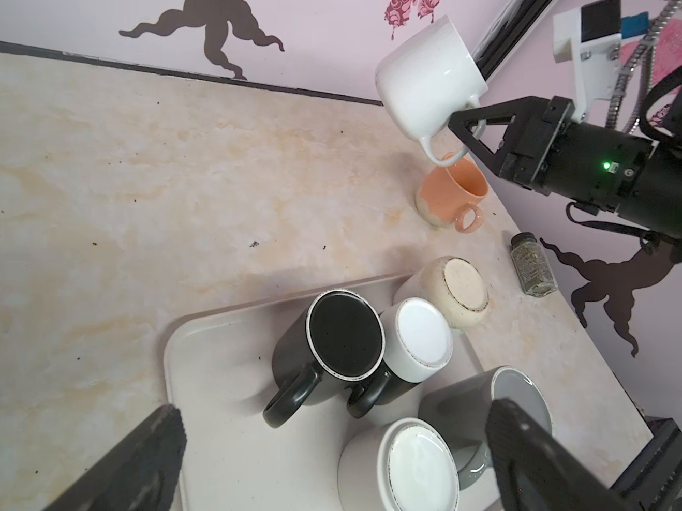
If the white mug @ 429,79 is towed to the left on screen, is it being pulled toward the handle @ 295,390?
Yes
Would a small leftward step of the gripper, as seen by the wrist camera, shrink its side-to-side gap to the white mug @ 429,79?
No
If the photo is rotated 90 degrees clockwise, which ends up farther left: the handle or the white mug @ 429,79?
The handle
